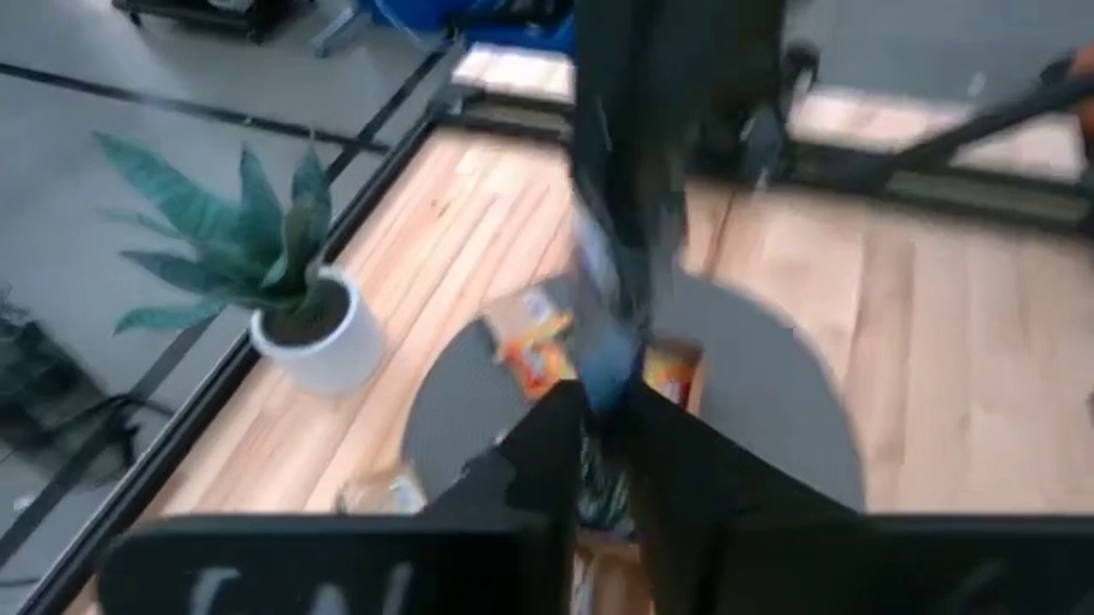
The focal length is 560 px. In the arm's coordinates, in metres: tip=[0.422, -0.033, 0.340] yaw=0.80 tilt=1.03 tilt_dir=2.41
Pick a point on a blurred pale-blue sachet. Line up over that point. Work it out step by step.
Blurred pale-blue sachet: pixel (599, 333)
Going straight down, the gripper lands at: (602, 408)
Offset right in the image ≈ -0.001 m
Offset up in the image ≈ -0.001 m
Image right, in the arm's axes = (cos(yaw), sin(yaw)) = (cos(0.80), sin(0.80)) = (0.697, 0.717)
Image up, in the arm's axes = (-sin(yaw), cos(yaw)) = (-0.717, 0.697)
Move = offset right * image right + offset up * image up = -0.001 * (0.697, 0.717) + (-0.001) * (-0.717, 0.697) = (0.000, -0.001) m
Goal = tip + move = (0.422, -0.033) + (0.000, -0.001) = (0.422, -0.034) m
Distance to move = sqrt(0.000^2 + (-0.001)^2) = 0.001 m
Lined up before the move (within 0.02 m)? 0.001 < 0.02, so yes
